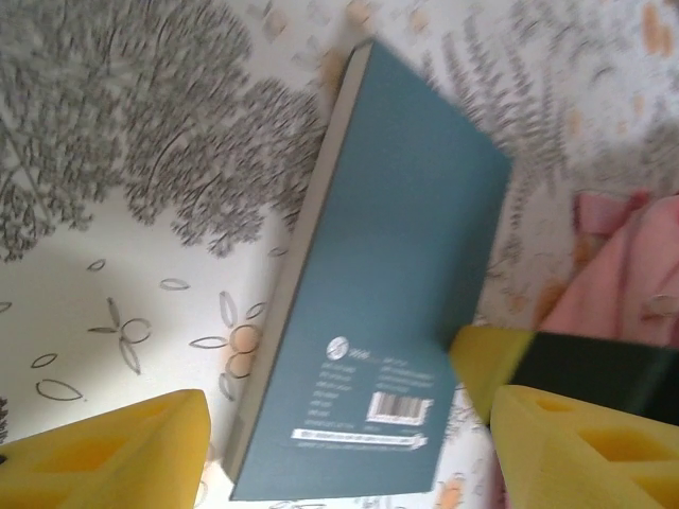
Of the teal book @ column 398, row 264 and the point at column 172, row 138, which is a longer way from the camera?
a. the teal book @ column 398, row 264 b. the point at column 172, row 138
a
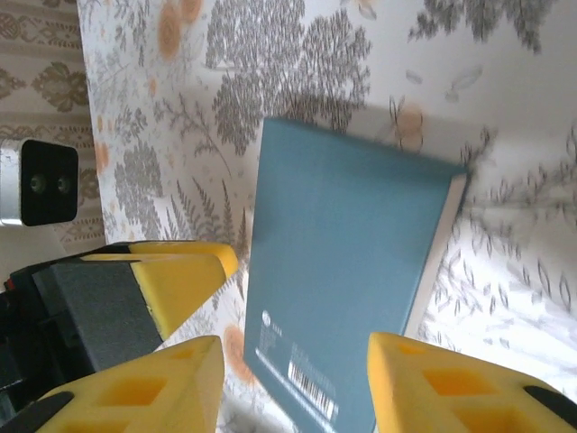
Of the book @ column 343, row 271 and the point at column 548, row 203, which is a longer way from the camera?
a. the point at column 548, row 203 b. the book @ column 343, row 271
b
